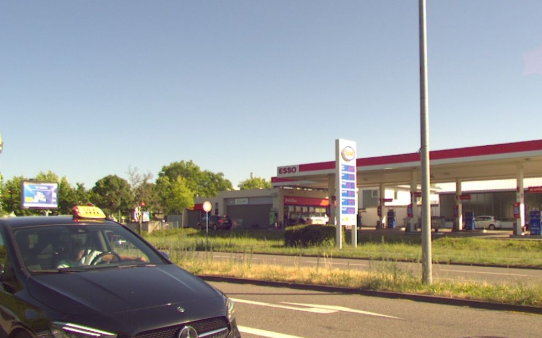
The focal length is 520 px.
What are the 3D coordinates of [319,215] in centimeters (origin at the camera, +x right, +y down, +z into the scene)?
(565, 535, 6114)

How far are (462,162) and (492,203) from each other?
24.4 m

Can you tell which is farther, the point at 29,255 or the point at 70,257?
the point at 70,257

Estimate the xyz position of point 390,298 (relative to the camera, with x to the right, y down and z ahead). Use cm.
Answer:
(216, 228, 925)

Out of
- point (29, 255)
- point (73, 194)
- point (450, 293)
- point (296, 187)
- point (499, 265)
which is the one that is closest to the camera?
point (29, 255)

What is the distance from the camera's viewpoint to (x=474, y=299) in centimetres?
842

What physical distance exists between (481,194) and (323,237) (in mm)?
32295

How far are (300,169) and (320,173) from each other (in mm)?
2159

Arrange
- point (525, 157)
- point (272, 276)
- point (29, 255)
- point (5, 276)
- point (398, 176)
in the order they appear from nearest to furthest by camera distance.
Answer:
point (5, 276)
point (29, 255)
point (272, 276)
point (525, 157)
point (398, 176)

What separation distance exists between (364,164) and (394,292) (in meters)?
31.2

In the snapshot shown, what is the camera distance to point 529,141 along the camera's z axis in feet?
105

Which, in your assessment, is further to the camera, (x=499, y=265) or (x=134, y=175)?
(x=134, y=175)

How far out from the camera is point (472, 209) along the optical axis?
46.1 m

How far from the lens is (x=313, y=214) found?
195 feet

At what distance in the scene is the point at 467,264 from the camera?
20980 millimetres

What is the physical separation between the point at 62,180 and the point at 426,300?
70154 mm

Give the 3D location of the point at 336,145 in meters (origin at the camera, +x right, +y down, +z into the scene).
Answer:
(3.90, -1.31, 31.33)

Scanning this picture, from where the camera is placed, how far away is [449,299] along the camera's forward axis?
860cm

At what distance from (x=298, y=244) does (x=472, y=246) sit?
34.0ft

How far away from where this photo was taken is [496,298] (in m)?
8.25

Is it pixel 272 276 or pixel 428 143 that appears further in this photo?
pixel 272 276

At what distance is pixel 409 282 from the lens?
9.90 metres

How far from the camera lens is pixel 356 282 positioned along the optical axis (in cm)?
1008
